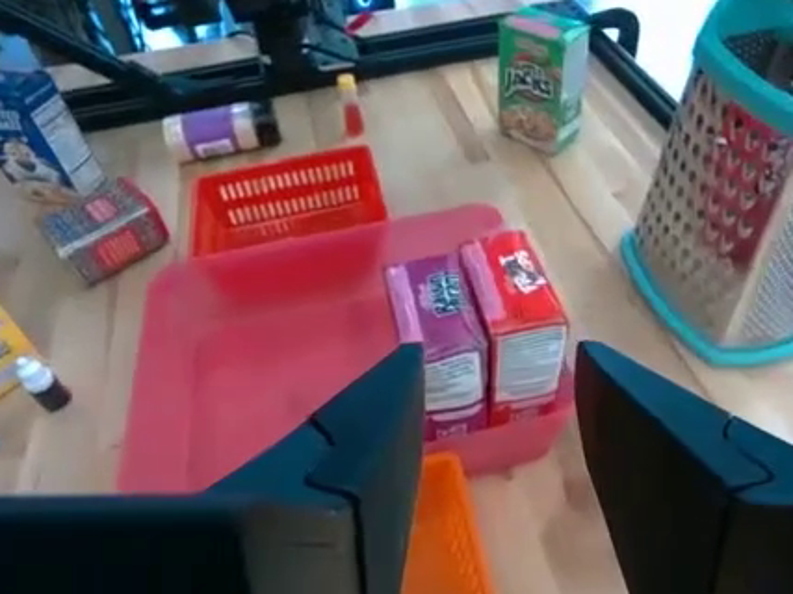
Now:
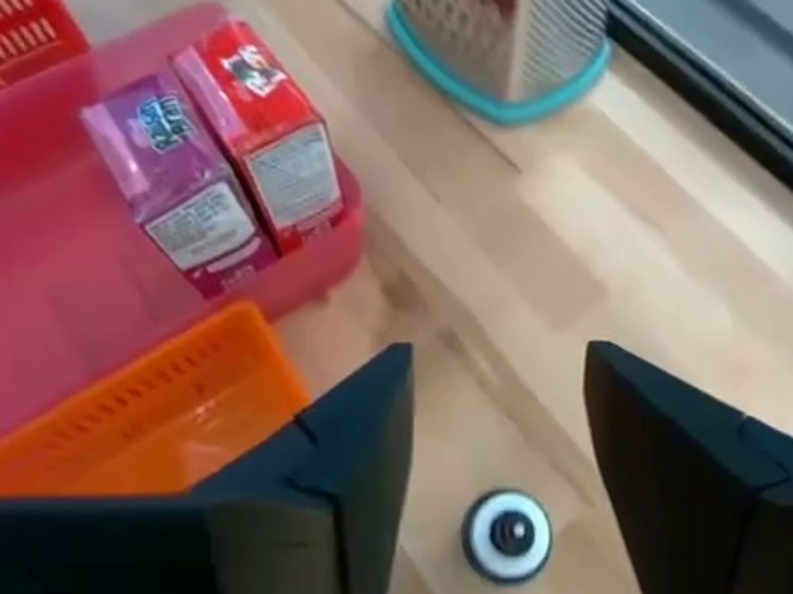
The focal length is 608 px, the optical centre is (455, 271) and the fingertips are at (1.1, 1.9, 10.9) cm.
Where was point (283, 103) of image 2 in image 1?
[539, 302]
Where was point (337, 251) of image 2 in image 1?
[533, 436]
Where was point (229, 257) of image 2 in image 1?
[453, 412]
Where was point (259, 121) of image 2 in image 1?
[517, 312]
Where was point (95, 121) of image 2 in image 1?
[396, 279]
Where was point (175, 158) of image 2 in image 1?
[447, 323]
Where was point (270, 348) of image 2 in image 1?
[460, 500]
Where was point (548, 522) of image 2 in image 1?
out of view
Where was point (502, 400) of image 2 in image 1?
out of view
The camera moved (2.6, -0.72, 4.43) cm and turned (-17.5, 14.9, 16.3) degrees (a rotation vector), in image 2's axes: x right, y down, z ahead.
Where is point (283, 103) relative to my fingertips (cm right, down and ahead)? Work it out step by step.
In image 1: (539, 302)
Lens distortion: small
Without the rotation = (539, 302) rotated by (17.5, -14.9, -16.3) degrees = (359, 112)
Shift in x = 359 - 283 = 76 px
Pixels from centre = 359 - 455 = -96 px
Depth = (focal length * move right - pixels from centre * move ahead) / shift = (608 * 2.6 - (-96) * 4.43) / 76 = (1580.8 - (-425.28)) / 76 = 2006.08 / 76 = 26.4 cm
Right of the camera = (x - centre x) * depth / focal length = (283 - 455) * 26.4 / 608 = -7.5 cm
Down from the camera = (y - centre y) * depth / focal length = (103 - 271) * 26.4 / 608 = -7.3 cm
Offset = (right, down, depth) - fingertips = (-7.5, -7.3, 26.4) - (1.1, 1.9, 10.9) = (-8.6, -9.2, 15.5) cm
Would closing now pinch that exact spot? no
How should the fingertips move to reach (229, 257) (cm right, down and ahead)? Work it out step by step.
In image 1: (453, 412)
Lens distortion: small
Without the rotation = (453, 412) rotated by (17.5, -14.9, -16.3) degrees = (308, 244)
Shift in x = 308 - 229 = 79 px
Pixels from centre = 308 - 455 = -147 px
Depth = (focal length * move right - pixels from centre * move ahead) / shift = (608 * 2.6 - (-147) * 4.43) / 79 = (1580.8 - (-651.21)) / 79 = 2232.01 / 79 = 28.3 cm
Right of the camera = (x - centre x) * depth / focal length = (229 - 455) * 28.3 / 608 = -10.5 cm
Down from the camera = (y - centre y) * depth / focal length = (257 - 271) * 28.3 / 608 = -0.7 cm
Offset = (right, down, depth) - fingertips = (-10.5, -0.7, 28.3) - (1.1, 1.9, 10.9) = (-11.6, -2.6, 17.4) cm
Would closing now pinch that exact spot? no
